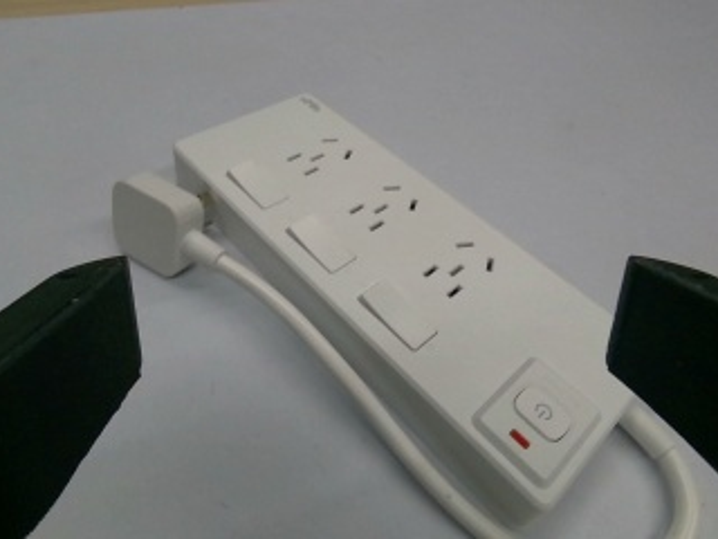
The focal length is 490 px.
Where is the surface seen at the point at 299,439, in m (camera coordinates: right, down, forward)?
(-0.021, 0.060, 0.172)

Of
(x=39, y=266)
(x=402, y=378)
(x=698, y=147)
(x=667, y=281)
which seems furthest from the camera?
(x=698, y=147)

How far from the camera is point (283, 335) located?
19.8 centimetres

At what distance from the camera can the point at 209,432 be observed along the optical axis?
0.169m

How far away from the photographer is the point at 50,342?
6.7cm

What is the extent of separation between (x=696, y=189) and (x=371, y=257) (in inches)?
9.06

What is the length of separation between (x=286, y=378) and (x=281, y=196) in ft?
0.260

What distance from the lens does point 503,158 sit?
11.65 inches

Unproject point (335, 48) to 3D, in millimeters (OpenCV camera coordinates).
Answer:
(-17, -162, 355)

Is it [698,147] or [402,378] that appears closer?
[402,378]

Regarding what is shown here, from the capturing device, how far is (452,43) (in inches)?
15.02

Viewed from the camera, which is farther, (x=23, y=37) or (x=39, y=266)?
(x=23, y=37)

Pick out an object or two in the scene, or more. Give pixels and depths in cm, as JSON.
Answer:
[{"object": "power strip", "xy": [393, 293], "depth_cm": 18.7}, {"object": "plug", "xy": [155, 223], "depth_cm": 19.3}, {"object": "power button", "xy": [537, 416], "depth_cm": 16.1}]

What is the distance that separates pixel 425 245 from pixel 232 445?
10.9 centimetres

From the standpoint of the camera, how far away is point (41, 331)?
0.215ft

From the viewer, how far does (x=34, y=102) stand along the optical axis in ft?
0.891

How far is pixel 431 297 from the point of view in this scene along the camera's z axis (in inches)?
7.48
